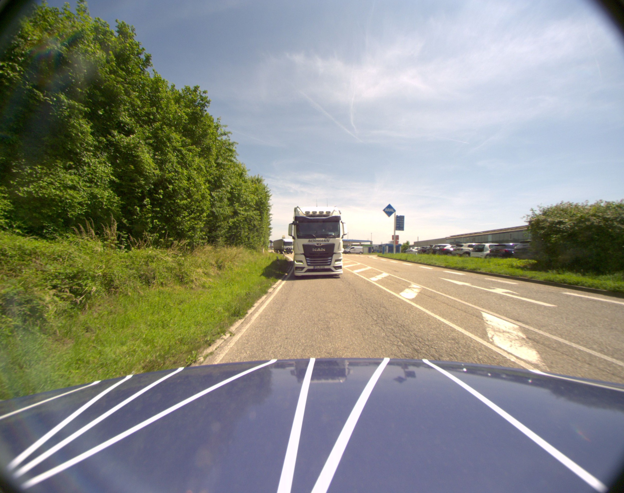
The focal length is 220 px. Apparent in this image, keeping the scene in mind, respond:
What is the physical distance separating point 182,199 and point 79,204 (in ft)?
8.66

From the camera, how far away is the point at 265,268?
16013mm

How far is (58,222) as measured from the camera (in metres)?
5.26

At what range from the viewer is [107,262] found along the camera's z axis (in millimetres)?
6075

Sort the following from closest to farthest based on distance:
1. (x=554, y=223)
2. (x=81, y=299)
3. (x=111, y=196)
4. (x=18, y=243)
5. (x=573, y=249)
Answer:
1. (x=81, y=299)
2. (x=18, y=243)
3. (x=111, y=196)
4. (x=573, y=249)
5. (x=554, y=223)

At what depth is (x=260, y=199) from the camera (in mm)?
21675

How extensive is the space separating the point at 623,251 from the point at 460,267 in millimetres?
6841

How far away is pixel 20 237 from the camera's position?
15.9ft

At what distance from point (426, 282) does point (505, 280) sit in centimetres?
325

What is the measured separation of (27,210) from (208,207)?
520cm

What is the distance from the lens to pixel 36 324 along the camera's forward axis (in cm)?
342

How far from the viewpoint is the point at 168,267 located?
7229 mm

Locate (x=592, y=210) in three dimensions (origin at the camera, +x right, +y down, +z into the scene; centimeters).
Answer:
(1298, -178, 1018)

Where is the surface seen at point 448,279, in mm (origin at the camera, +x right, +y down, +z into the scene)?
(6592, 1495, 10673)

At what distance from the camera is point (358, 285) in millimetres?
9568

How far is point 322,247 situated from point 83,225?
9.02 meters

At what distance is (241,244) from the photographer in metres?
18.9

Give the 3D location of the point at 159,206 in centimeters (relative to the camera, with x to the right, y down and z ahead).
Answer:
(-522, -142, 744)

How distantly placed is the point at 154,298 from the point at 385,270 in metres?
13.2

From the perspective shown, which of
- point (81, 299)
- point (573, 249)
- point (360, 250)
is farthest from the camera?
point (360, 250)

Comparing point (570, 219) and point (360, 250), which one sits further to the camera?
point (360, 250)

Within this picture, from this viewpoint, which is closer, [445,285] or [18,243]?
[18,243]

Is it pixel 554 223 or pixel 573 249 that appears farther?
pixel 554 223
